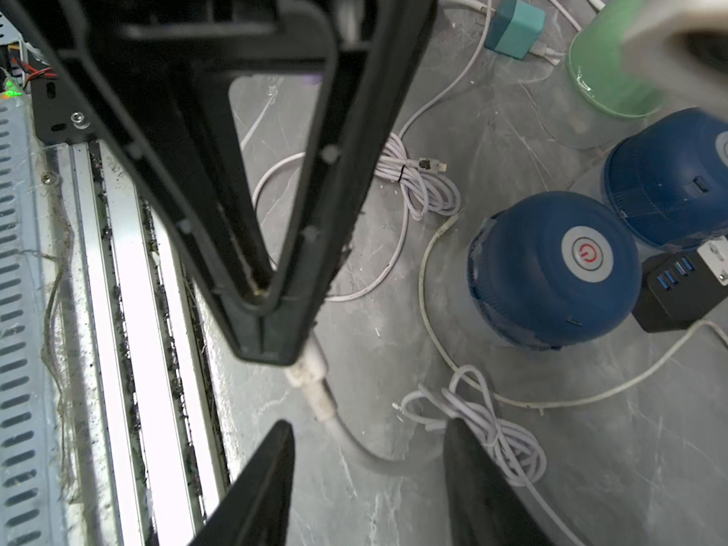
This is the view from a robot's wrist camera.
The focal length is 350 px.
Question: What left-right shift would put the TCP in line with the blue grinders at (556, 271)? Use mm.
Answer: I'd say 102 mm to the right.

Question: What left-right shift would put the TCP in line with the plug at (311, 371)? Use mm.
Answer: I'd say 12 mm to the left.

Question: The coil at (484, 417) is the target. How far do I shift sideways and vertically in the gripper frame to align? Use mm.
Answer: Move the gripper 94 mm to the right and 144 mm down.

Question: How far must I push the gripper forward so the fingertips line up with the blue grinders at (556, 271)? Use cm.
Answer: Around 9.4 cm forward.

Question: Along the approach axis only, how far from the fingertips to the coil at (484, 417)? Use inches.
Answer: 4.7 in ahead.

